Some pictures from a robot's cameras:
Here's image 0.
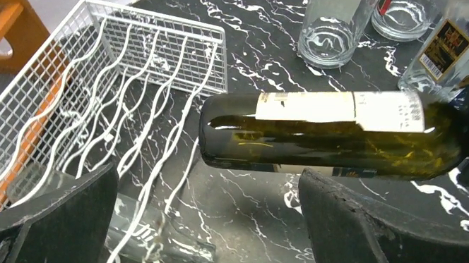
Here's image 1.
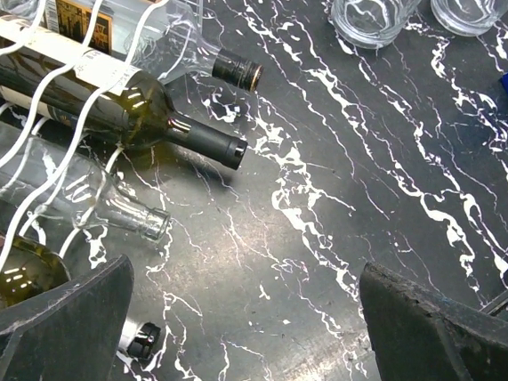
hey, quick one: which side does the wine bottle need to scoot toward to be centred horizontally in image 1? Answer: Right
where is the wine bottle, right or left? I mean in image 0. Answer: Right
